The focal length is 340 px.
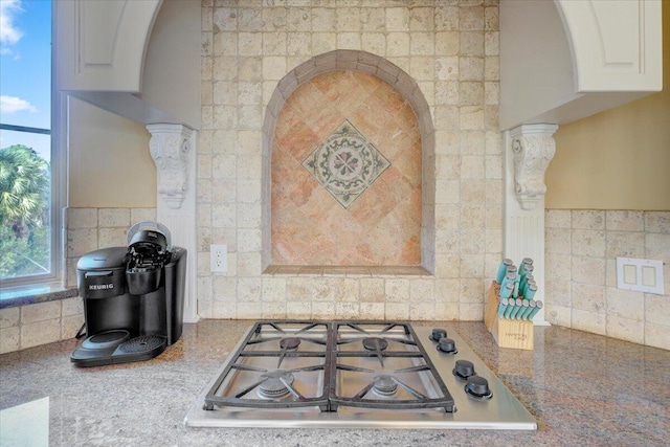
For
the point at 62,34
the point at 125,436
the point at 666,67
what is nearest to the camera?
the point at 125,436

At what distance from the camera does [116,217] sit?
1.37 m

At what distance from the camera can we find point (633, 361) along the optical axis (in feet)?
3.48

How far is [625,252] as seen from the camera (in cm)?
122

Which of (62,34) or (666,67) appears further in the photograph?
(666,67)

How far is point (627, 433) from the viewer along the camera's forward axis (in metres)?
0.72

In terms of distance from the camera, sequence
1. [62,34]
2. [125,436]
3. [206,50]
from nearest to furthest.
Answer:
[125,436], [62,34], [206,50]

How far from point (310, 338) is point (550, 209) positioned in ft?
3.55

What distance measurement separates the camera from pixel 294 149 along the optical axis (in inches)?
65.9

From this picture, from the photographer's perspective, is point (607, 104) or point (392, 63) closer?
point (607, 104)

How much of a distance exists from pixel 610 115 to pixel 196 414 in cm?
163

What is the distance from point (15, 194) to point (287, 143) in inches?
41.6

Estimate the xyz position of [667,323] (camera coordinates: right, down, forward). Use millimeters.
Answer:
(1119, 338, 1146)

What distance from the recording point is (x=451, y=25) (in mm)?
1423

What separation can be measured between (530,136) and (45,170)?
1.84 meters

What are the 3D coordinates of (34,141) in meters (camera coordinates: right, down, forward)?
(-1.12, -0.30, 1.27)

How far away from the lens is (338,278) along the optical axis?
4.71 feet

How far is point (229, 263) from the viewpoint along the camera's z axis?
56.7 inches

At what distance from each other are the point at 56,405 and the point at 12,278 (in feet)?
2.22

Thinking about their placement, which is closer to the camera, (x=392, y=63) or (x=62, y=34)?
(x=62, y=34)

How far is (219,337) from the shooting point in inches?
49.0

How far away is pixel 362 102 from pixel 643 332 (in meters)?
1.44

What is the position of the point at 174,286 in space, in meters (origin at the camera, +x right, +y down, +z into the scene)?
(-0.55, 0.22, 1.17)
